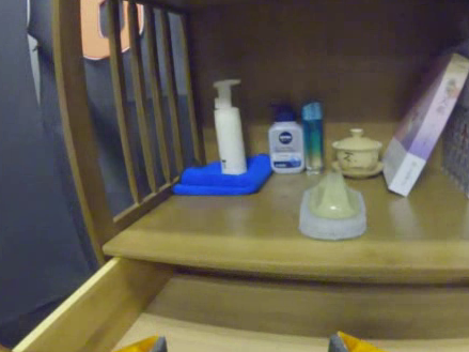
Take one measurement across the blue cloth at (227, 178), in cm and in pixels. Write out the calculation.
Physical size ≈ 16.2 cm
Edges: (174, 187), (272, 171)
Size in the image = √((272 − 174)² + (187 − 171)²) = 99 px
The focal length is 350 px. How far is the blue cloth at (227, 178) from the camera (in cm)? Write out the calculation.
Distance = focal length × physical size / size in the image = 350 × 16.2 / 99 = 57.3 cm
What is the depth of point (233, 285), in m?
0.474
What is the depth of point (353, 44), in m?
0.502
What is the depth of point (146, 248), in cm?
35.9
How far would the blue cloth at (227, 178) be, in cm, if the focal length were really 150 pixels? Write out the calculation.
Distance = focal length × physical size / size in the image = 150 × 16.2 / 99 = 24.5 cm
